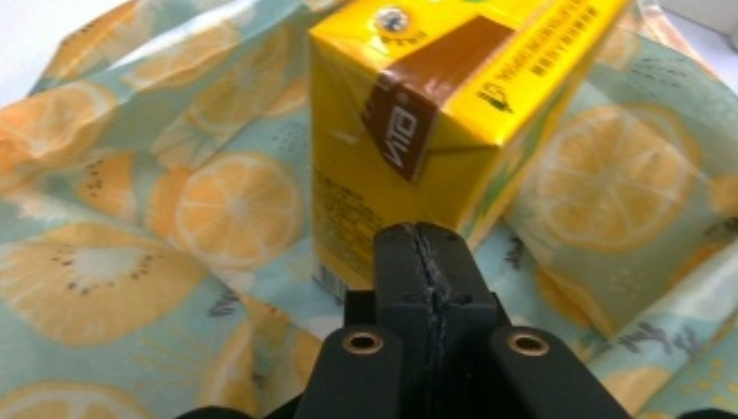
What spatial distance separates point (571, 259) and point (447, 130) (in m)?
0.09

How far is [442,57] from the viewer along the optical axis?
0.10 meters

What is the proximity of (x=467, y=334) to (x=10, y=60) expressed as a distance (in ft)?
0.80

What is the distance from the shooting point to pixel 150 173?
0.18 m

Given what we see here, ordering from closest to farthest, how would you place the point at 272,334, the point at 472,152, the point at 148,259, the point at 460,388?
the point at 460,388
the point at 472,152
the point at 148,259
the point at 272,334

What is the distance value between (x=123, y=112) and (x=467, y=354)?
11.4 centimetres

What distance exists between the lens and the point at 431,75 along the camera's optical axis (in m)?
0.10

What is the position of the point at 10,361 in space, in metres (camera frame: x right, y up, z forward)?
(-0.075, -0.032, 0.100)

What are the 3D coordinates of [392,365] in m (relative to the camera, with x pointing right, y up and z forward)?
(0.003, -0.021, 0.066)

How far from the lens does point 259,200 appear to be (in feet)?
0.62

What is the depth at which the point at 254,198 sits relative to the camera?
7.48 inches

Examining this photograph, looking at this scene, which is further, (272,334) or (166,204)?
(166,204)

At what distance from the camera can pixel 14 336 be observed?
0.10 metres

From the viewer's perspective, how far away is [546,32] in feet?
0.37

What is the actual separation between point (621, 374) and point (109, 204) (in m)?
0.15

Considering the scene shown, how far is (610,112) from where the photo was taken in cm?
16.6

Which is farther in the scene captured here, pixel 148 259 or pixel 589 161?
pixel 589 161

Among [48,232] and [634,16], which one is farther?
[634,16]

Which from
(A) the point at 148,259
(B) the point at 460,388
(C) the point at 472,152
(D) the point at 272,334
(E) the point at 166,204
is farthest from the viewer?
(E) the point at 166,204

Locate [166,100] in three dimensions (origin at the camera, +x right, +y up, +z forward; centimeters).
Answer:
(-5.9, 3.2, 14.6)

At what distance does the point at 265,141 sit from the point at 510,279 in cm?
11.1

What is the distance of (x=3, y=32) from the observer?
0.751ft

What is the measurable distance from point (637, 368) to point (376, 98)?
0.08 m
